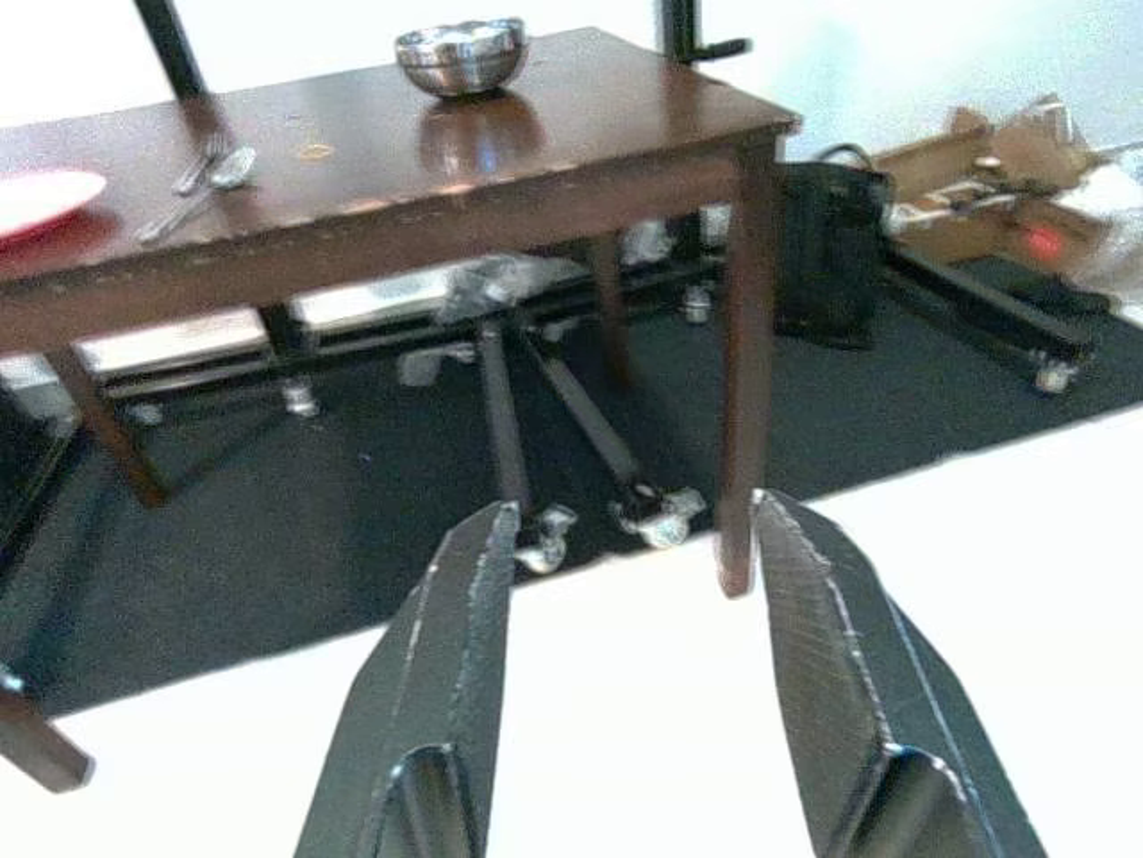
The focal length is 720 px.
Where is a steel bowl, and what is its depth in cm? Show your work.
Location: (461, 52)
Opposite edges: (403, 70), (526, 48)
Apparent span = sqrt((526 - 403)^2 + (70 - 48)^2) = 125 px
Physical span ≈ 13.9 cm
Distance from the camera = focal length * physical span / apparent span = 720 * 13.9 / 125 = 80.1 cm
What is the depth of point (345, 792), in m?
0.06
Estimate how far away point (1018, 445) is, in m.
1.16
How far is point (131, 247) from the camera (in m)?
0.55
